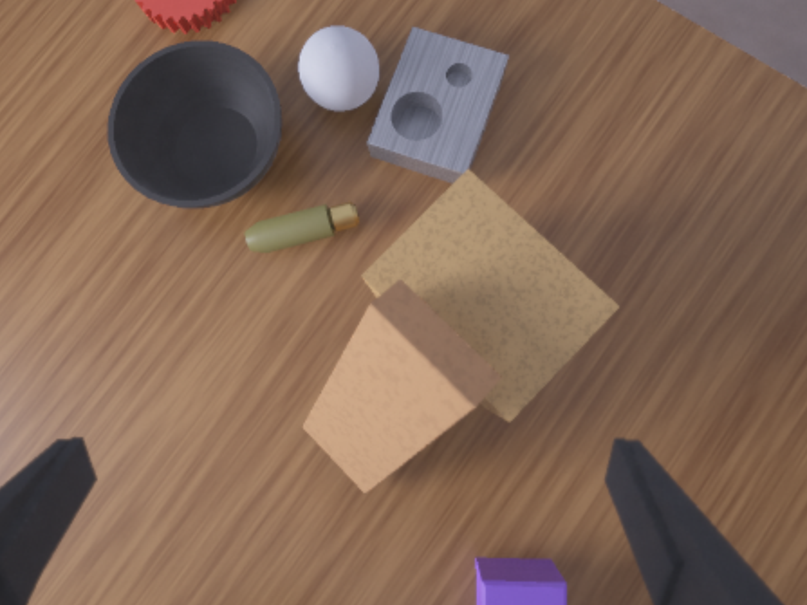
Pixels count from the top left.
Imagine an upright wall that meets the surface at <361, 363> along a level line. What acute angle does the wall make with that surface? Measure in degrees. 30°.
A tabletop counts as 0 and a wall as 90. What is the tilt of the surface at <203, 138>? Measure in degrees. 0°.
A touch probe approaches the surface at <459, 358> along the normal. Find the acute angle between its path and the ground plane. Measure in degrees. 60°.
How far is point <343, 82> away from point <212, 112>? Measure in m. 0.080m.
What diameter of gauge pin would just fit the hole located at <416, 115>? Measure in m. 0.026m.
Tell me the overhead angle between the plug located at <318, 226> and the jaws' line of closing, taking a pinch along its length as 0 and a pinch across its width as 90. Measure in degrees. 14°.
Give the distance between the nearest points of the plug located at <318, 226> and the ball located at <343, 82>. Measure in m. 0.046m.
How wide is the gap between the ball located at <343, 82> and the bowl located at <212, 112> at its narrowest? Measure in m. 0.014m.
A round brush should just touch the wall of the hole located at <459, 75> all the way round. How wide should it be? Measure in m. 0.013m.
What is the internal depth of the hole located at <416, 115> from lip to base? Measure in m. 0.016m.
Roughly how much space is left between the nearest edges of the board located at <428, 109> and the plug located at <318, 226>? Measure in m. 0.028m.
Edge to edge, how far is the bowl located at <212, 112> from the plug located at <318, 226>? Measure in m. 0.015m.
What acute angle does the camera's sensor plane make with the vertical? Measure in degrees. 82°.
